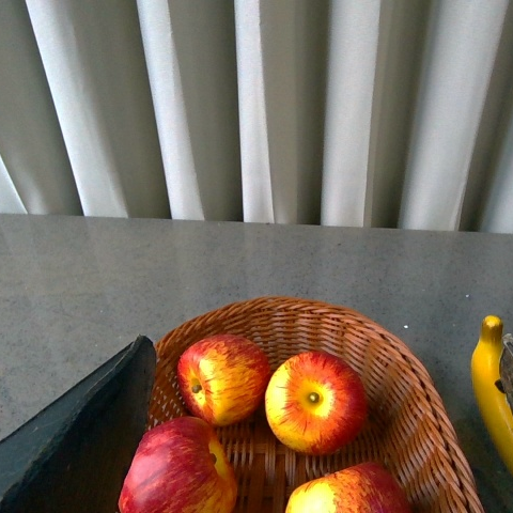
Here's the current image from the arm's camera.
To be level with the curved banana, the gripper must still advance 16 cm.
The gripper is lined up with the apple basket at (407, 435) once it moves 8 cm to the right and 19 cm down.
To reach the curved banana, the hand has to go right.
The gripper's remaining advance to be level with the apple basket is 12 cm.
